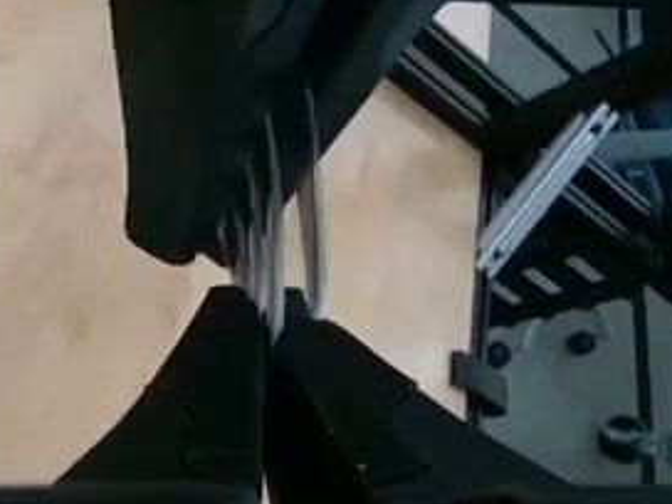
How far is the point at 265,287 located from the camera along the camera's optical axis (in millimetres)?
105

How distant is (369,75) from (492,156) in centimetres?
59.6

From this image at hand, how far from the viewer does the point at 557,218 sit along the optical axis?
746 millimetres

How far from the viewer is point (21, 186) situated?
38.5cm

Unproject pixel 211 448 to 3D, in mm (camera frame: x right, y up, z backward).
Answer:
(-10, -15, -63)

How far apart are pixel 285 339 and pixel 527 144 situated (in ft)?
2.056

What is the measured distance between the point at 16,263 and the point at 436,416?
34.2 centimetres

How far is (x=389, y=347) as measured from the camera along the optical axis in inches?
21.71

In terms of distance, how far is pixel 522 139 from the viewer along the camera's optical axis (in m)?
0.686

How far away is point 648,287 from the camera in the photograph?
826 mm

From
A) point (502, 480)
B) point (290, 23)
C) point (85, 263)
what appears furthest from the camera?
point (85, 263)

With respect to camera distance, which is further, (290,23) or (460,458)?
(290,23)

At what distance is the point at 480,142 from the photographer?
0.698 meters

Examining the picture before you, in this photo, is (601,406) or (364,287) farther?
(601,406)

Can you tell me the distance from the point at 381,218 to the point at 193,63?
1.567 feet

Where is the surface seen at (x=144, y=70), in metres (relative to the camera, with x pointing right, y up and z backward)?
(-0.028, 0.027, -0.114)

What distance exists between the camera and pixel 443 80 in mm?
666
